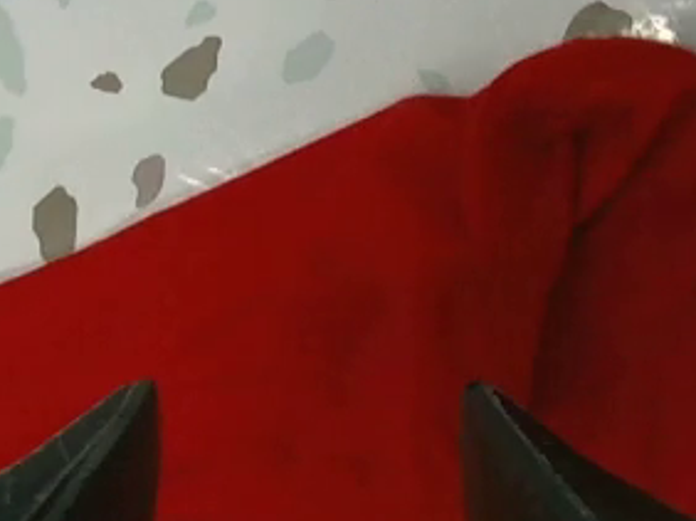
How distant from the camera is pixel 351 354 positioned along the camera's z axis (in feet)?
0.735

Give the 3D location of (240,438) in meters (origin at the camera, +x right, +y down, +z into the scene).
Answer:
(-0.027, 0.044, 0.239)

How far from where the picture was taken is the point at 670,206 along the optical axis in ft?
0.632

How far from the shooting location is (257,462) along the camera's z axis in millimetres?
239

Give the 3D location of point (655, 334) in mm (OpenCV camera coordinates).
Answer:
(63, 15, 200)

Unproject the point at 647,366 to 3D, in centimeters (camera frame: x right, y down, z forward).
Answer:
(6.2, 2.2, 20.2)

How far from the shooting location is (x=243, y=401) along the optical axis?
0.237 meters

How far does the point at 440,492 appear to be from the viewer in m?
0.222

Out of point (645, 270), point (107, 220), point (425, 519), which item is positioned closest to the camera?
point (645, 270)

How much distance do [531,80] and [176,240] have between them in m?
0.095

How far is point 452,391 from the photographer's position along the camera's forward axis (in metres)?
0.217

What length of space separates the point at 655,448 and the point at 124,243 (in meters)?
0.134

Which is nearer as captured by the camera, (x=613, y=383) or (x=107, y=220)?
(x=613, y=383)

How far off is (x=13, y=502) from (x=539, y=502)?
5.4cm

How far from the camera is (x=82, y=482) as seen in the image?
0.336 ft

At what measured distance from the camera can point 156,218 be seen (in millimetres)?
239

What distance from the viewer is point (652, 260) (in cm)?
19.7

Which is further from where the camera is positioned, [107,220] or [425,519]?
[107,220]

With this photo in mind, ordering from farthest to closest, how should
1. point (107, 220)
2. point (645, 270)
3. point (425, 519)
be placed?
point (107, 220) → point (425, 519) → point (645, 270)

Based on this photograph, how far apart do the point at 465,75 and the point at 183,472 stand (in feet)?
0.401

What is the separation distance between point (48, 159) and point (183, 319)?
0.181ft

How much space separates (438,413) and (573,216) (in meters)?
0.054
